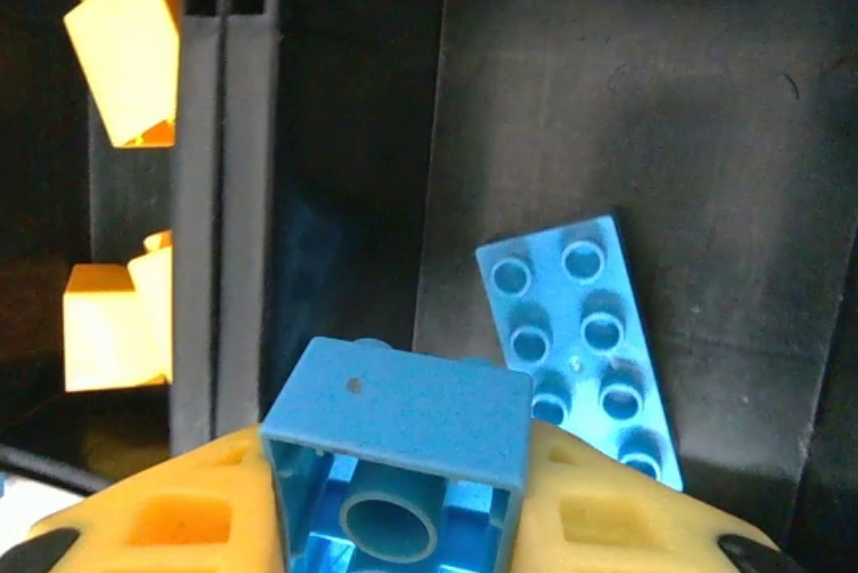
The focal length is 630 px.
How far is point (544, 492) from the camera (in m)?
0.072
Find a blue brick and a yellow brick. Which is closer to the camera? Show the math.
Blue brick: at (399, 449), depth ≈ 7.0 cm
Yellow brick: at (123, 29), depth ≈ 16.1 cm
Depths: 7.0 < 16.1
Answer: blue brick
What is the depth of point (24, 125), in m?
0.188
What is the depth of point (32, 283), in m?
0.200
